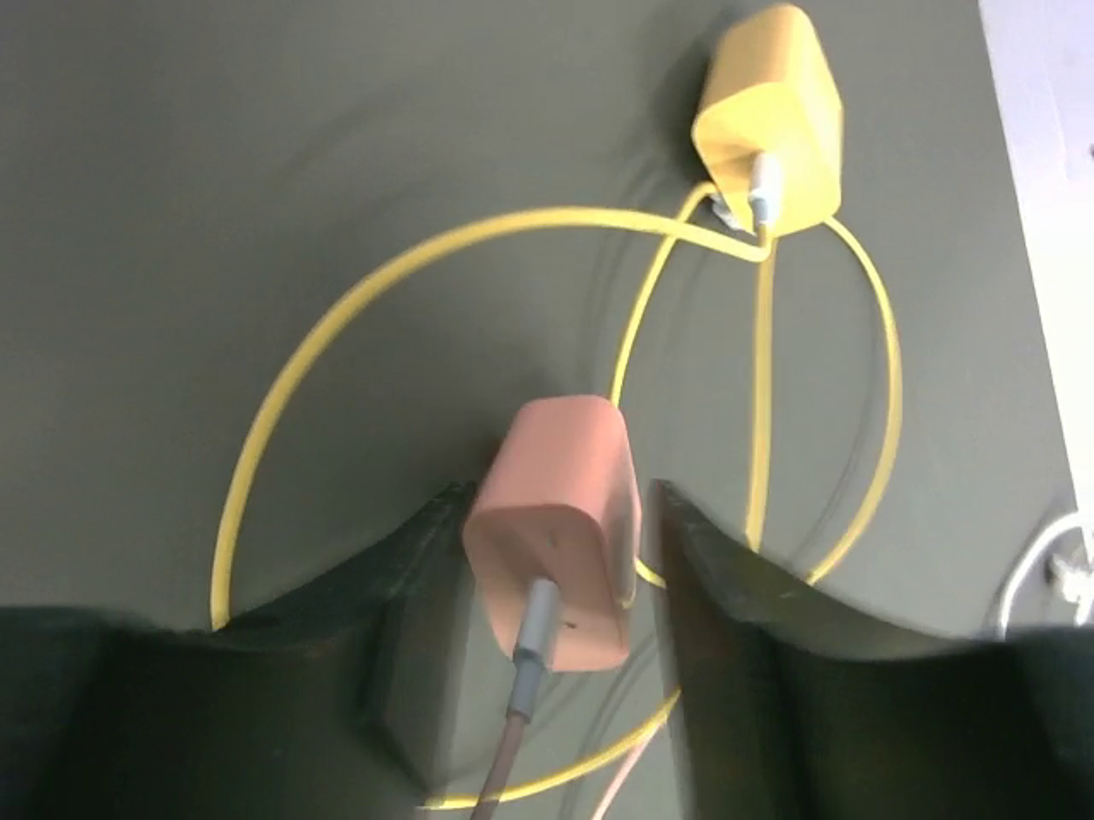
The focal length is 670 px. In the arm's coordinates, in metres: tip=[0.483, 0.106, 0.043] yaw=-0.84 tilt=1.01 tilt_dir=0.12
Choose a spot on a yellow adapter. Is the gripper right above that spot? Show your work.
Yellow adapter: at (770, 98)
Spot straight below the gripper: (560, 497)
Error right in the picture ≈ 0.052 m
Error up in the picture ≈ 0.092 m
Picture right, in the arm's axes = (cos(yaw), sin(yaw)) = (cos(-0.84), sin(-0.84)) = (0.667, -0.745)
Picture up, in the arm's axes = (-sin(yaw), cos(yaw)) = (0.745, 0.667)
Move = error right · picture right + error up · picture up = 0.052 · (0.667, -0.745) + 0.092 · (0.745, 0.667) = (0.103, 0.023) m
Goal = tip + move = (0.483, 0.106) + (0.103, 0.023) = (0.586, 0.129) m
Distance to move = √(0.103² + 0.023²) = 0.106 m
Lined up (within 0.02 m)? 0.106 ≥ 0.02, so no
